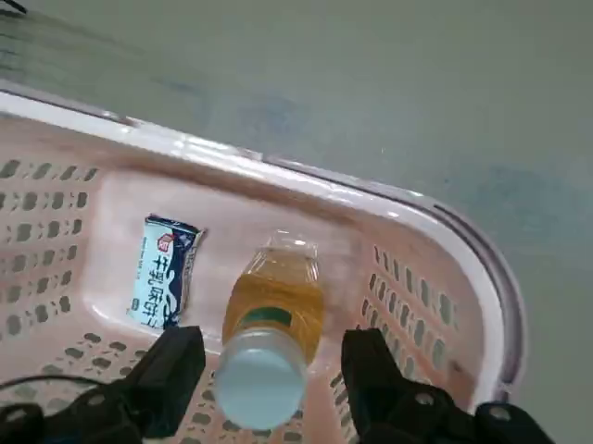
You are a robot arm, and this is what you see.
- If the camera swivels sideways, in which direction, left or right, does the pink basket at <418, 277> get centred before it is lost?
= right
- Which way should I slide the picture under the crop box to centre the pink basket at <418, 277>, left or right?
= left
